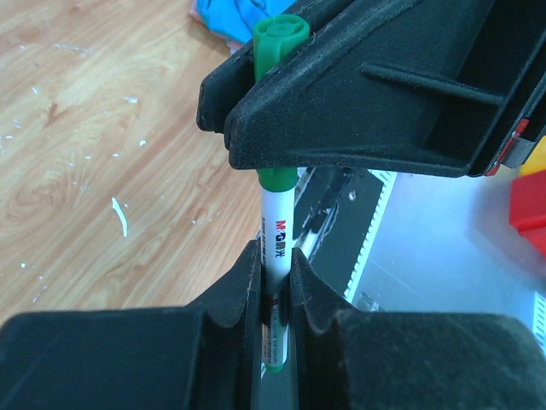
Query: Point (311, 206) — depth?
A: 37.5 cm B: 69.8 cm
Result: A
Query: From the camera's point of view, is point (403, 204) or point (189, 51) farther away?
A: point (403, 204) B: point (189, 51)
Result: A
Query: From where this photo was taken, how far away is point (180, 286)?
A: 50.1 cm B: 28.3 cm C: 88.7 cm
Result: B
